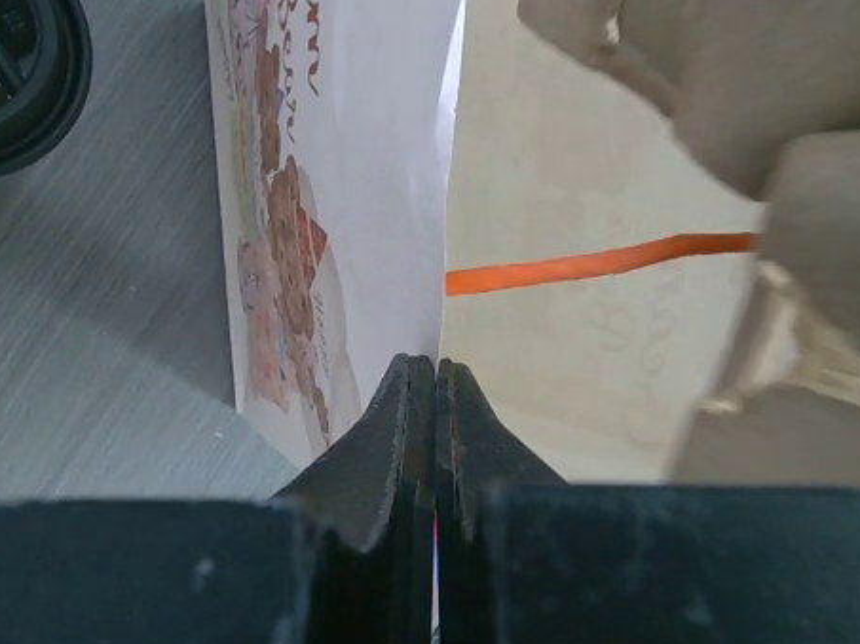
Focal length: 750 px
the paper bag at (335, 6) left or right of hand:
left
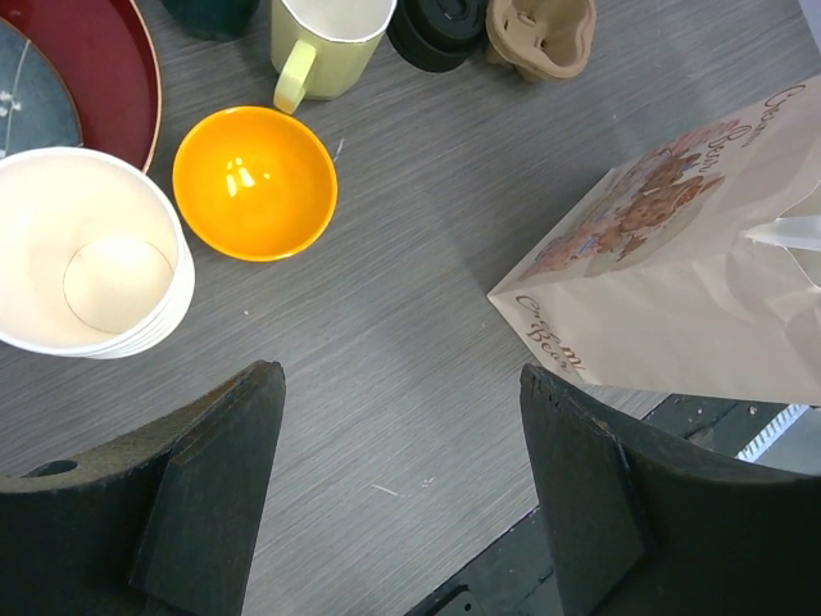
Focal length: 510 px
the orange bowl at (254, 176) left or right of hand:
left
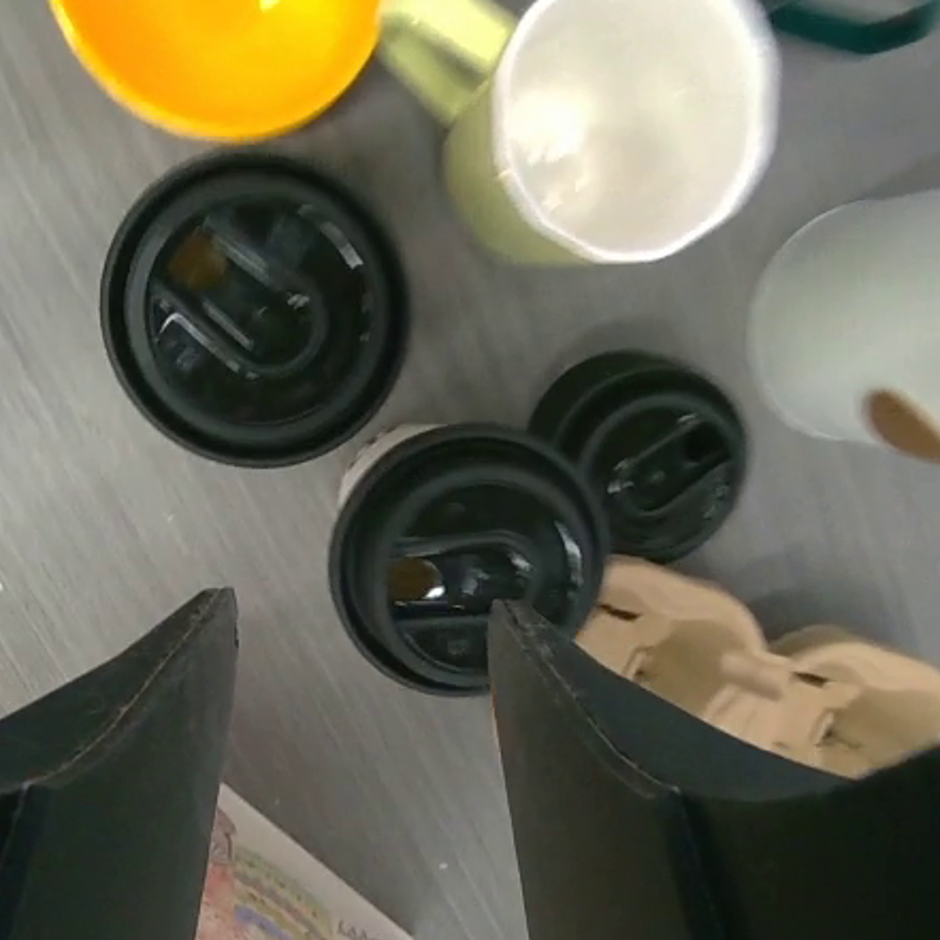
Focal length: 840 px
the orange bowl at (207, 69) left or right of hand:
left
